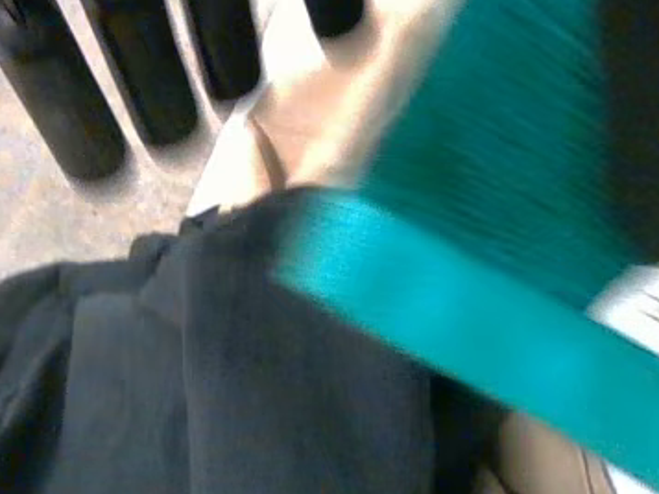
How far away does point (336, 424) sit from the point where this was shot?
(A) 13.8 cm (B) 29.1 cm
A
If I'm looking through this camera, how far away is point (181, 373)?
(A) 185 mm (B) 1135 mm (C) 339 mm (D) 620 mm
A
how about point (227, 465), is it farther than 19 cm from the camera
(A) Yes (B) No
B
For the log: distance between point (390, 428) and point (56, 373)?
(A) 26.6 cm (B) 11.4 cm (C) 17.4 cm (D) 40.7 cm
C
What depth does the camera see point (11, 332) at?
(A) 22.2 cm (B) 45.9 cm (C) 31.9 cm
C
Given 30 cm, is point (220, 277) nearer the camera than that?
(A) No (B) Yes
B
